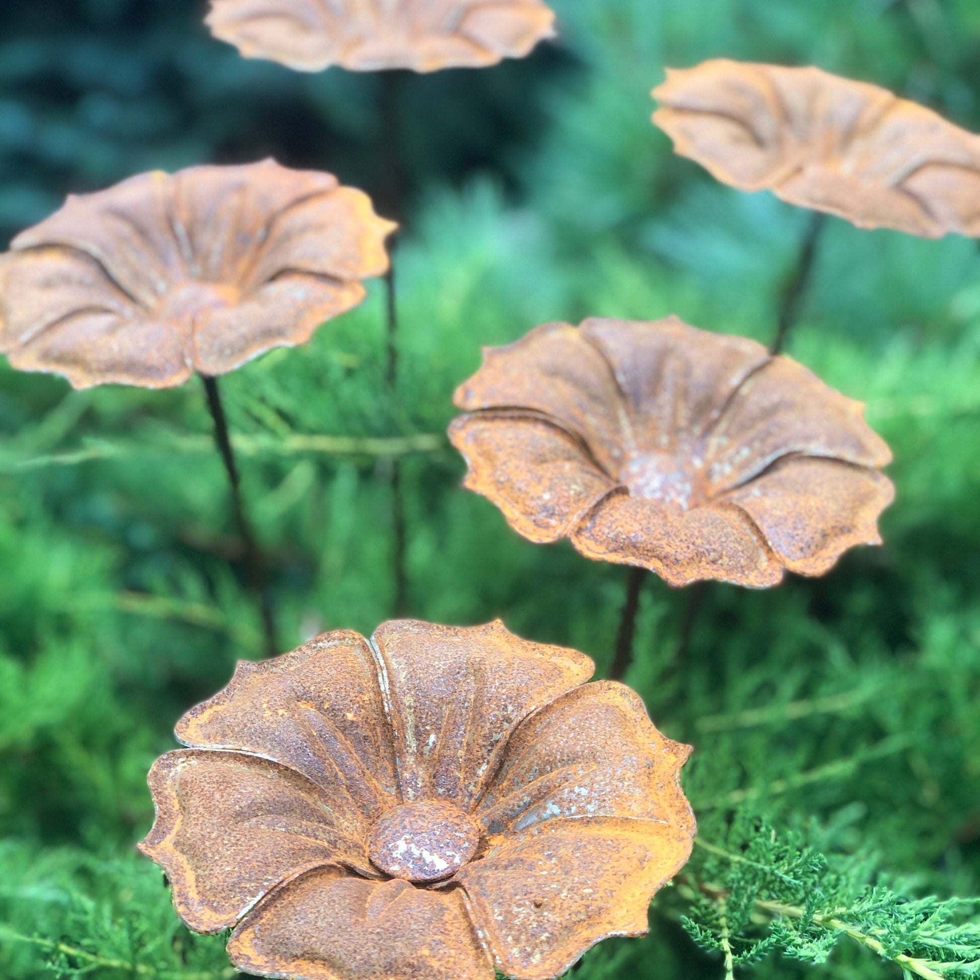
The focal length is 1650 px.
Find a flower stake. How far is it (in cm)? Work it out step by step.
Location: (672, 453)
Opposite edges: (457, 407), (892, 497)
Apparent size = √((892 − 457)² + (497 − 407)²) = 444 px
True size ≈ 10.4 cm
Depth = focal length × true size ÷ apparent size = 1650 × 10.4 ÷ 444 = 38.6 cm
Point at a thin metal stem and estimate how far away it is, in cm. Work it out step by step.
Location: (391, 313)
Opposite edges: (391, 71), (399, 616)
Apparent size = √((399 − 391)² + (616 − 71)²) = 545 px
True size ≈ 15.8 cm
Depth = focal length × true size ÷ apparent size = 1650 × 15.8 ÷ 545 = 47.8 cm
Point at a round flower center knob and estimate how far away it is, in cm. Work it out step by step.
Location: (423, 841)
Opposite edges: (367, 848), (479, 834)
Apparent size = √((479 − 367)² + (848 − 834)²) = 113 px
True size ≈ 2.3 cm
Depth = focal length × true size ÷ apparent size = 1650 × 2.3 ÷ 113 = 33.6 cm
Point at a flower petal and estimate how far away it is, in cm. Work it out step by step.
Location: (237, 832)
Opposite edges: (151, 830), (362, 846)
Apparent size = √((362 − 151)² + (846 − 830)²) = 212 px
True size ≈ 4.1 cm
Depth = focal length × true size ÷ apparent size = 1650 × 4.1 ÷ 212 = 31.9 cm
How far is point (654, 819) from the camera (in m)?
0.315
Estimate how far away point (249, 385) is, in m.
0.491
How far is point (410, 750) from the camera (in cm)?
34.9
